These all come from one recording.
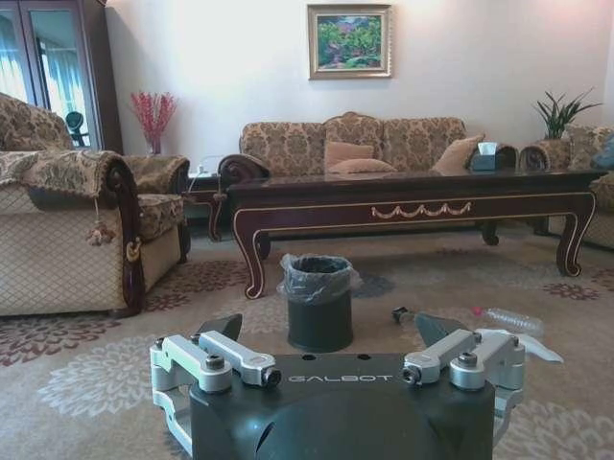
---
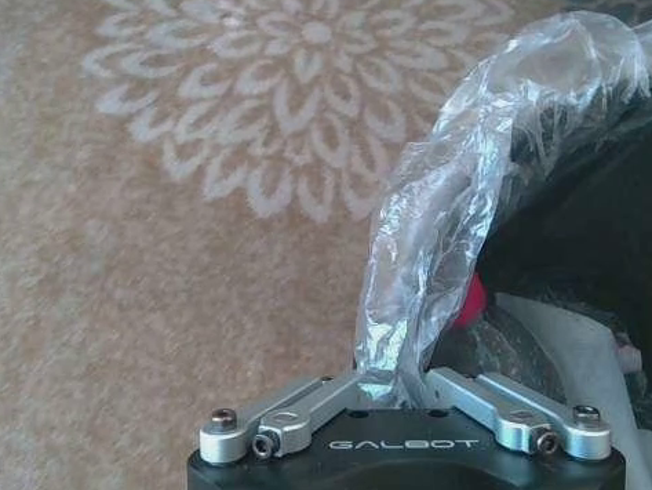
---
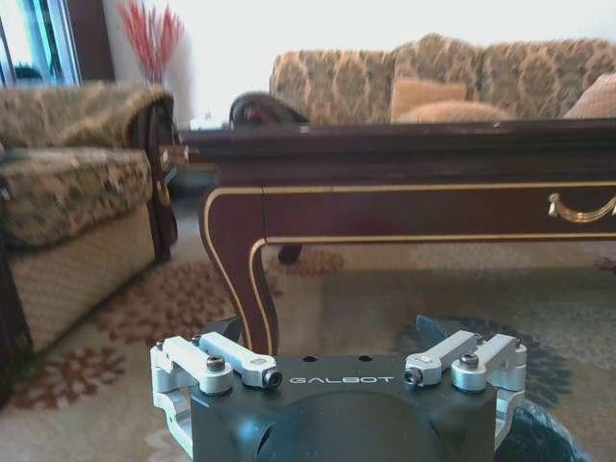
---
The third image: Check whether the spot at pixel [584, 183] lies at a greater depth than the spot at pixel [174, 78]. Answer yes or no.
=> No
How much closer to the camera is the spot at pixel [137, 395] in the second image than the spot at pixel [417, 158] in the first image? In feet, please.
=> 9.9 feet
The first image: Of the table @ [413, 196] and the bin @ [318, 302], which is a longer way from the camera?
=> The table
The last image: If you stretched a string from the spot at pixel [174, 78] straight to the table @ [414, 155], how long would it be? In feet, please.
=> About 8.2 feet
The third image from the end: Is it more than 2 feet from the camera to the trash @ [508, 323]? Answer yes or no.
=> Yes
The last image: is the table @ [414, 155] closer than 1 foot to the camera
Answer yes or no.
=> No
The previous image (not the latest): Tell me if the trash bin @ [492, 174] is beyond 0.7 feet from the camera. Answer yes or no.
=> No
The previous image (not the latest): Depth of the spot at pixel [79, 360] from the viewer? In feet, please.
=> About 1.4 feet
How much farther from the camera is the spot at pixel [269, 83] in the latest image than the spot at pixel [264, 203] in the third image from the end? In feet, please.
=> 2.6 feet
